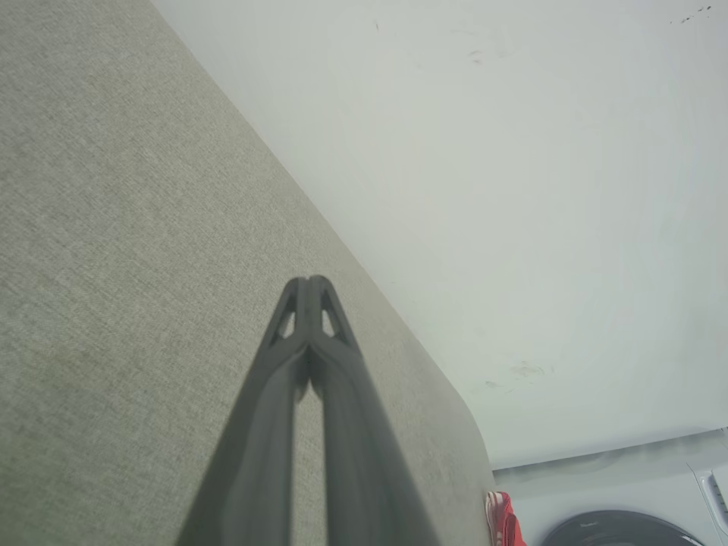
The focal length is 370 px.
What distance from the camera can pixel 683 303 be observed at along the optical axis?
82.2 centimetres

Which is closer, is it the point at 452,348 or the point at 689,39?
the point at 689,39

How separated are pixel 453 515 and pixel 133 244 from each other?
0.42 m

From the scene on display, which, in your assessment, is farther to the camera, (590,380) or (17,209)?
(590,380)

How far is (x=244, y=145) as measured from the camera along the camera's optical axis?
0.36 metres

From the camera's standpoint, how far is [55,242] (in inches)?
6.07

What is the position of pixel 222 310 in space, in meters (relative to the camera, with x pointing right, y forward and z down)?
(-0.090, 0.230, 0.023)

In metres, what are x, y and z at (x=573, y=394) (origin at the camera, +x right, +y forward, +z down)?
(0.541, 1.026, 0.314)

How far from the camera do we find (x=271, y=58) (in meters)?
0.51

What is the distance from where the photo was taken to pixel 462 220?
686 mm

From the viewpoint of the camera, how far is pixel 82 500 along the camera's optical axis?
13.3 centimetres

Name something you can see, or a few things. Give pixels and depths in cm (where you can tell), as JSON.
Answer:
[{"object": "garment", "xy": [500, 519], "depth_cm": 53.9}, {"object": "white washing machine", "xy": [660, 494]}]

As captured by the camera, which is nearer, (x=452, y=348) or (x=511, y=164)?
(x=511, y=164)

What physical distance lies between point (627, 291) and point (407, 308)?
440mm

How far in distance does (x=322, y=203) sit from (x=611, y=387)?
889mm

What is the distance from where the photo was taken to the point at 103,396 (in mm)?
151

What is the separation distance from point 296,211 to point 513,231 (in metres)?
0.46

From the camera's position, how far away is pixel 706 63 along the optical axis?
1.737ft
